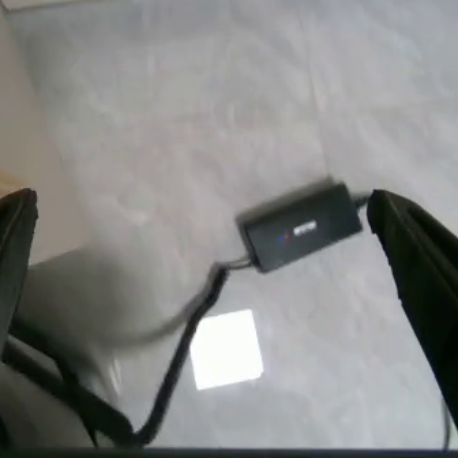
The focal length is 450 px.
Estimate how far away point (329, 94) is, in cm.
84.2
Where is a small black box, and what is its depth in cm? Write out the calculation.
Position in the image: (308, 220)
Opposite edges: (247, 247), (353, 201)
Size in pixels = √((353 − 247)² + (247 − 201)²) = 116 px
Actual size ≈ 20.4 cm
Distance = focal length × actual size ÷ size in pixels = 450 × 20.4 ÷ 116 = 79.1 cm
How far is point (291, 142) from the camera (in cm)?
83.0
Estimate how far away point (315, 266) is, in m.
0.81
